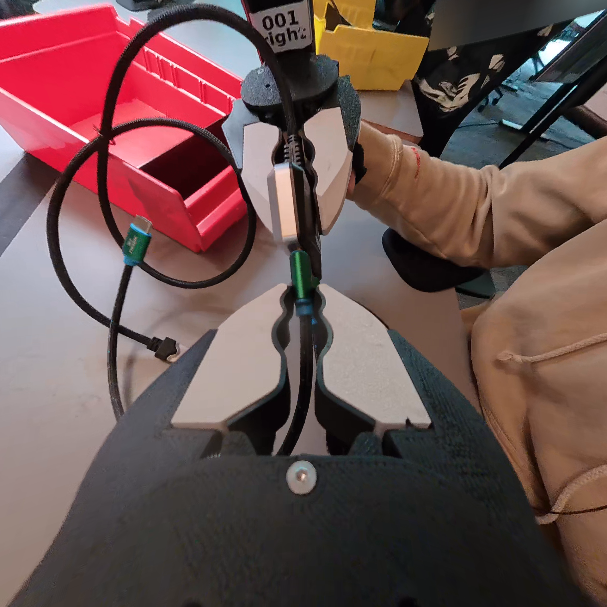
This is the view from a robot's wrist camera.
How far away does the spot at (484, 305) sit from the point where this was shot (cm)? approx. 41.9 centimetres
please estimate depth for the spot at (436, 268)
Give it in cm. approx. 38.2 centimetres
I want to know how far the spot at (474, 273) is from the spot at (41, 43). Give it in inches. approx. 25.2 inches
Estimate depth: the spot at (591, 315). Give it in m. approx. 0.255 metres
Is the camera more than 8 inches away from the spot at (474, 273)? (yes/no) yes
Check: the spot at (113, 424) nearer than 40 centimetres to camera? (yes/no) yes
